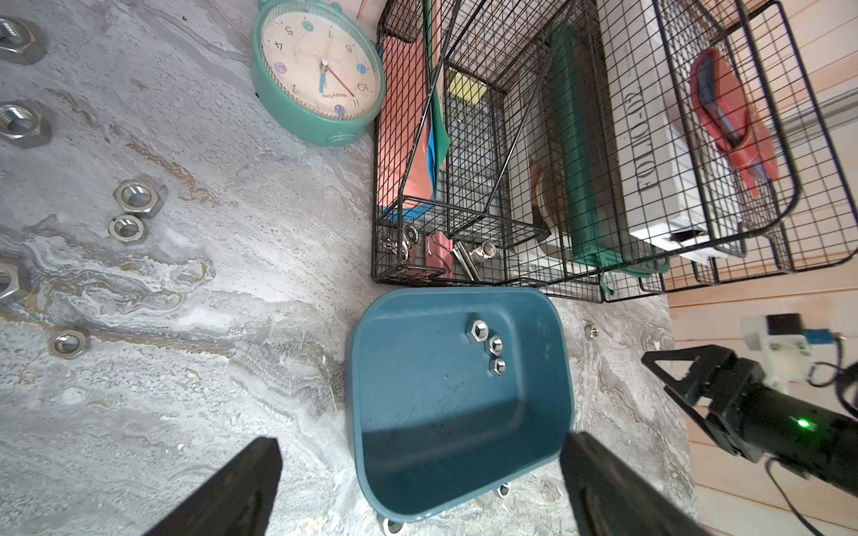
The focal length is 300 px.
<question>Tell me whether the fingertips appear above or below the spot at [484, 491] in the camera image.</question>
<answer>above</answer>
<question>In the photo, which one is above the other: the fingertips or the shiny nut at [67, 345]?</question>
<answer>the shiny nut at [67, 345]</answer>
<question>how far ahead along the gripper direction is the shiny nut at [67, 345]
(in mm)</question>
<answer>approx. 92 millimetres</answer>
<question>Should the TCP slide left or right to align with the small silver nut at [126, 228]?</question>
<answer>left</answer>
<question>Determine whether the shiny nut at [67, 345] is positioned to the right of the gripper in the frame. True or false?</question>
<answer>false</answer>
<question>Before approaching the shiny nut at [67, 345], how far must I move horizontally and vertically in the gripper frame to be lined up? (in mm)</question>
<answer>230 millimetres left, 38 millimetres down</answer>
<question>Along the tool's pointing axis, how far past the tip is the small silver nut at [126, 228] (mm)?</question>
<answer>approx. 148 millimetres</answer>
